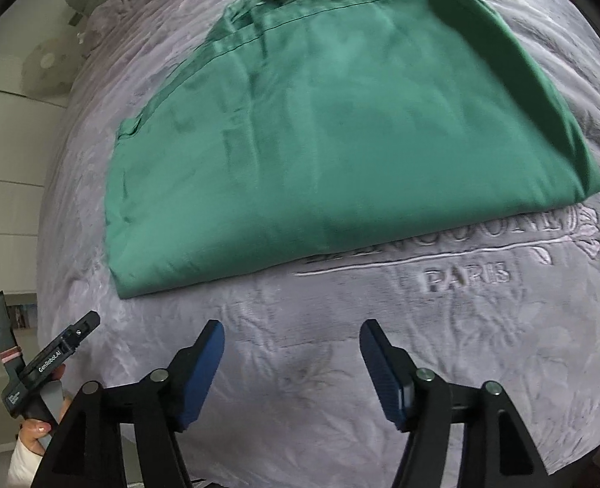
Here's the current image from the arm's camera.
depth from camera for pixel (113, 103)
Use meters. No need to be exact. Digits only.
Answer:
0.40
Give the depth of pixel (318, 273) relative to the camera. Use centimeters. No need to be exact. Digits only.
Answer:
17
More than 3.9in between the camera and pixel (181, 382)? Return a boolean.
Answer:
false
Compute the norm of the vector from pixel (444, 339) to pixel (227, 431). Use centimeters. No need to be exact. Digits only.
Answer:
19
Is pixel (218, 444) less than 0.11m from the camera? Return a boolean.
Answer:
false
